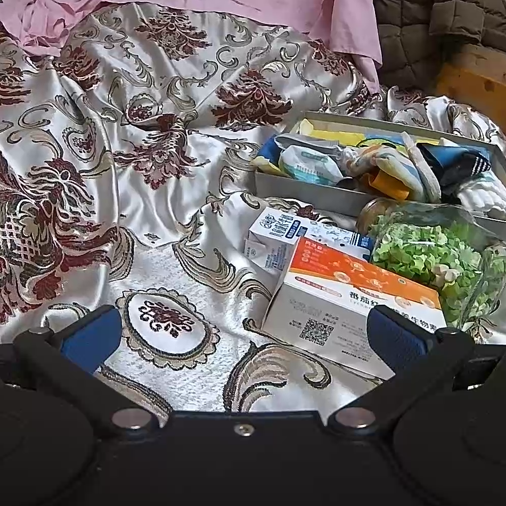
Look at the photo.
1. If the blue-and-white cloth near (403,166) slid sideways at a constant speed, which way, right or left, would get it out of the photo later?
Left
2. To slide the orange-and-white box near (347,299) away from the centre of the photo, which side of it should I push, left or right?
Left
